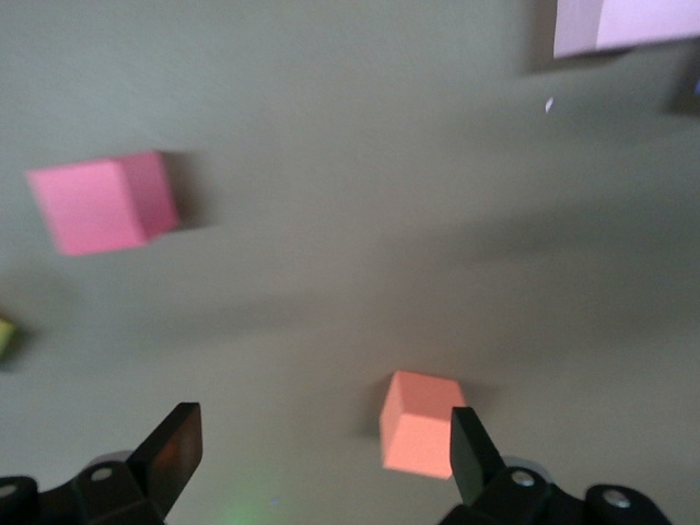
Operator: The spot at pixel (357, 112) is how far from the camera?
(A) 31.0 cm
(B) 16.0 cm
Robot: A
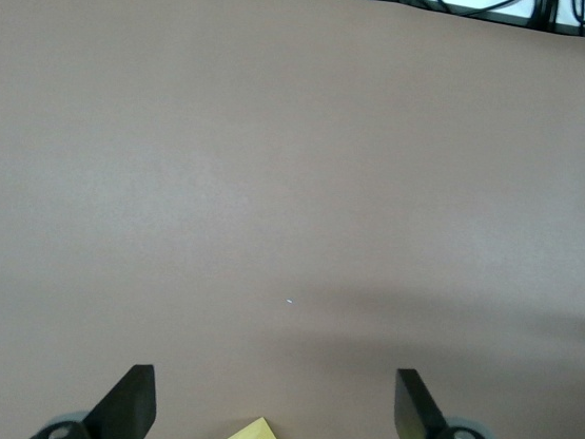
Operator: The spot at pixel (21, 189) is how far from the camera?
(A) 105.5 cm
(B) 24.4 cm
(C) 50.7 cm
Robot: C
